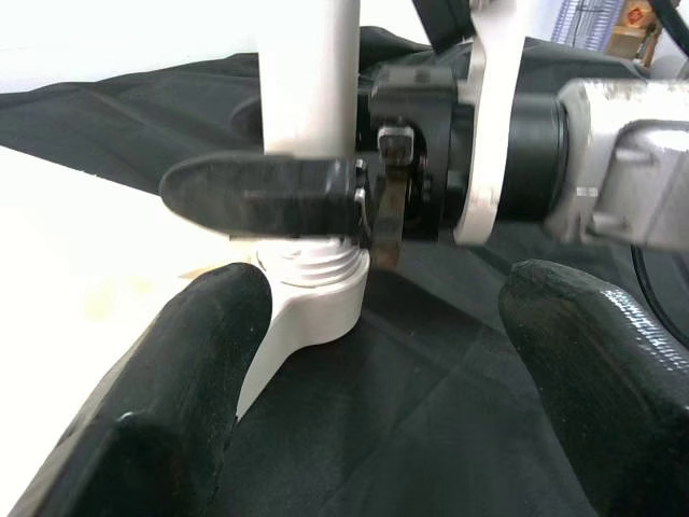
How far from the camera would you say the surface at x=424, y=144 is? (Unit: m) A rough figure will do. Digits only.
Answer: 0.13
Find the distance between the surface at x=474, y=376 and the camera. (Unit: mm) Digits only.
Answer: 240
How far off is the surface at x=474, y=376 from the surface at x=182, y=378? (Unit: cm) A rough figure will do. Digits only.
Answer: 21
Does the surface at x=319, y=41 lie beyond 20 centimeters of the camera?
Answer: No.
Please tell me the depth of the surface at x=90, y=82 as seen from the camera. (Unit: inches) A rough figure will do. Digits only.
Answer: 23
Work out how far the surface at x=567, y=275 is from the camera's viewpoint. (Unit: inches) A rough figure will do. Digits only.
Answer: 3
